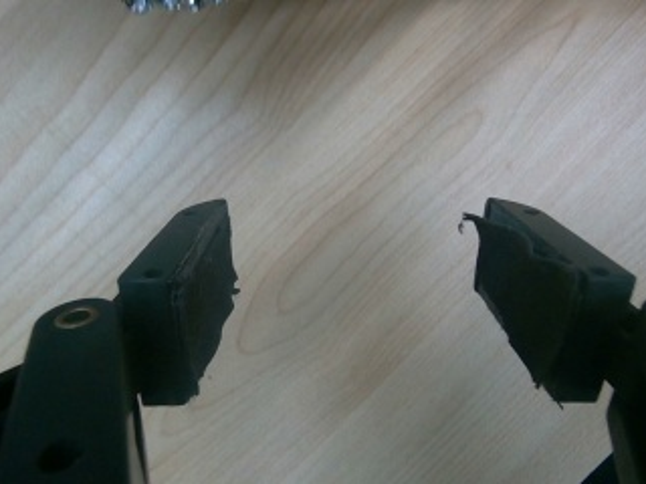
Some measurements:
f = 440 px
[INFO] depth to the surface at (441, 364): 16.3 cm
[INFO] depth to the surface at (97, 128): 16.4 cm
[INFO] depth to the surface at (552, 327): 8.0 cm
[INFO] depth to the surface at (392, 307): 16.3 cm
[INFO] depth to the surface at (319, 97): 16.0 cm
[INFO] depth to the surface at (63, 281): 16.6 cm
